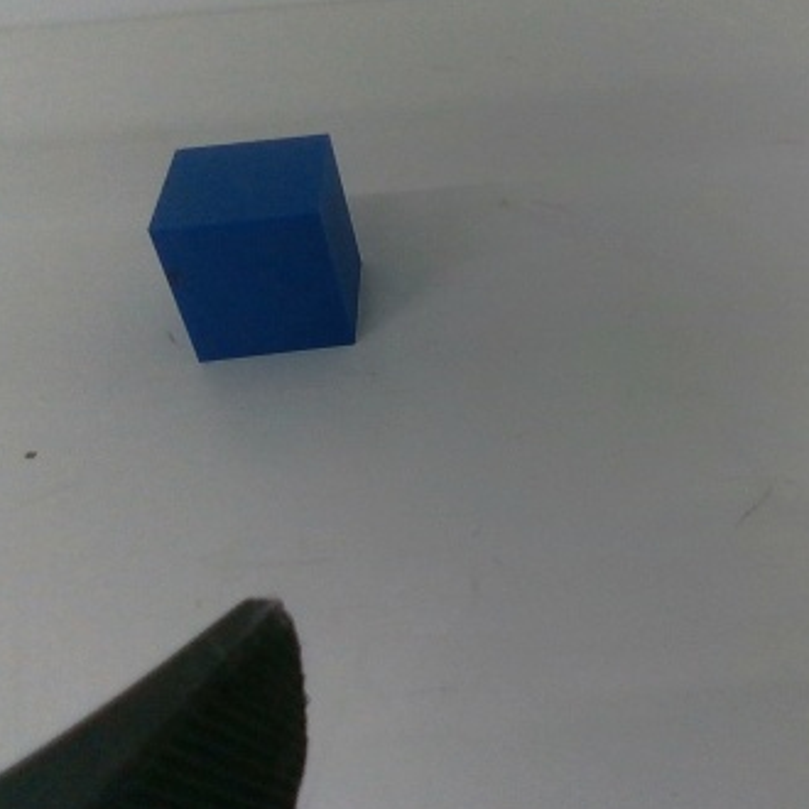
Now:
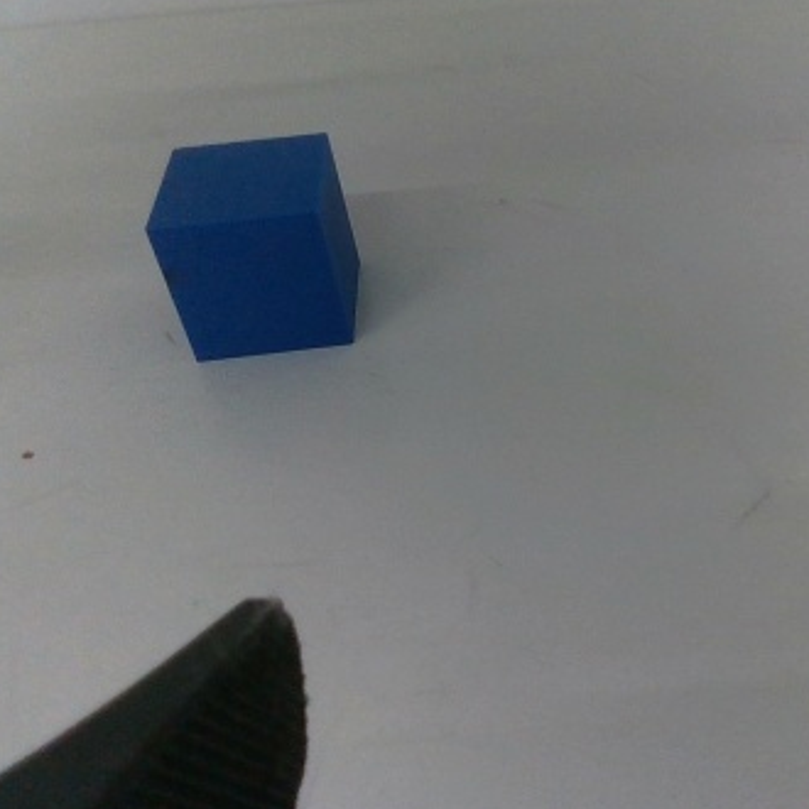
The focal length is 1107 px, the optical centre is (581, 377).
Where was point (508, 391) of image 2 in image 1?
[510, 391]
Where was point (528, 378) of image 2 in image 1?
[529, 379]
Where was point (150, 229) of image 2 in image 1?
[153, 230]
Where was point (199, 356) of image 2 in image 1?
[201, 357]
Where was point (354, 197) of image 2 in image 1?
[356, 198]
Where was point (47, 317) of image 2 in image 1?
[50, 318]
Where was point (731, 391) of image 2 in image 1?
[732, 391]
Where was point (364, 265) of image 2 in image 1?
[365, 266]
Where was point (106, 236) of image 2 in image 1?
[108, 237]
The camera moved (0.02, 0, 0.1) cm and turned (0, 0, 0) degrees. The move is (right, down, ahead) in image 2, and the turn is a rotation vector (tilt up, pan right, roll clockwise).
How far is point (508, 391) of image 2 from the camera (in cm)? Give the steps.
Match in image 1: (510, 391)
Lens distortion: small
With the camera's turn undone = (510, 391) rotated by (0, 0, 0) degrees = (510, 391)
Disparity in x = 510 - 508 = 2 px, too small to triangulate
Depth by eye: about 34.8 cm
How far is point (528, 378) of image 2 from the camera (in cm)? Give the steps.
Match in image 1: (529, 379)
Lens distortion: small
With the camera's turn undone = (529, 379) rotated by (0, 0, 0) degrees = (529, 379)
Disparity in x = 529 - 528 = 1 px, too small to triangulate
Depth by eye: about 35.2 cm
